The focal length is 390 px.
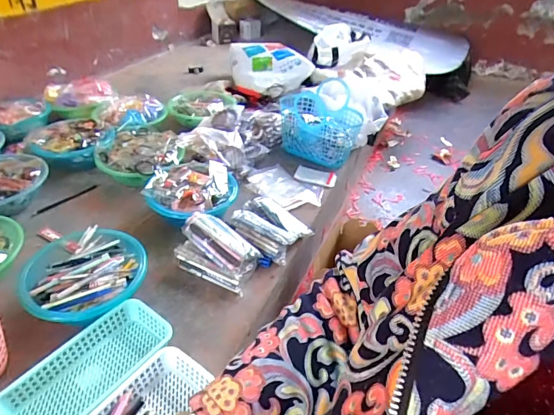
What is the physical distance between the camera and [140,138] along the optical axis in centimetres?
114.8

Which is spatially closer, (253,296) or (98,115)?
(253,296)

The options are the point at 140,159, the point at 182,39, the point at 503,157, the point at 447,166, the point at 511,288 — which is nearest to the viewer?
the point at 511,288

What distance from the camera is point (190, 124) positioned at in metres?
1.370

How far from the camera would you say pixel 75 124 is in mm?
1221

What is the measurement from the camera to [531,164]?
0.204 m

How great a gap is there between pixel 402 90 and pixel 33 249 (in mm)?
1473

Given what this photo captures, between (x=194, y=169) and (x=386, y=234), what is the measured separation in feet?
2.577

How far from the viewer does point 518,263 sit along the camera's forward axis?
0.151 m

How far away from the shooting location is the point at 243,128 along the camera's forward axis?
1.244 meters

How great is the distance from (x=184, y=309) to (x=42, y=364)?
0.255 m

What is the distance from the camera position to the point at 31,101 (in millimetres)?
1351

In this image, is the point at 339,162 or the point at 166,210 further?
the point at 339,162

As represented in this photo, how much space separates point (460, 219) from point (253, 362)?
0.200 m

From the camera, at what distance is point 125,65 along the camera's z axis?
204.2 cm

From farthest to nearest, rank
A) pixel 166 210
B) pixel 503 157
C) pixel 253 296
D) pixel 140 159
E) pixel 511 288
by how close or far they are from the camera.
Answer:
pixel 140 159
pixel 166 210
pixel 253 296
pixel 503 157
pixel 511 288

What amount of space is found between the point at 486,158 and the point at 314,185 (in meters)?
0.961

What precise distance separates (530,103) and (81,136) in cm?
118.1

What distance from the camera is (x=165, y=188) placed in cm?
98.0

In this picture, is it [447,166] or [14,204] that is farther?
[447,166]

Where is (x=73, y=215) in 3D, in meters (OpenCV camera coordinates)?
(-0.542, 0.021, 1.053)

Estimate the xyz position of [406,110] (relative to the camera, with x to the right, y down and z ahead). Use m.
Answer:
(0.686, -0.515, 2.086)

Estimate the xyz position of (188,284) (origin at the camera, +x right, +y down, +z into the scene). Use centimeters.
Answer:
(-19.0, 16.6, 85.0)
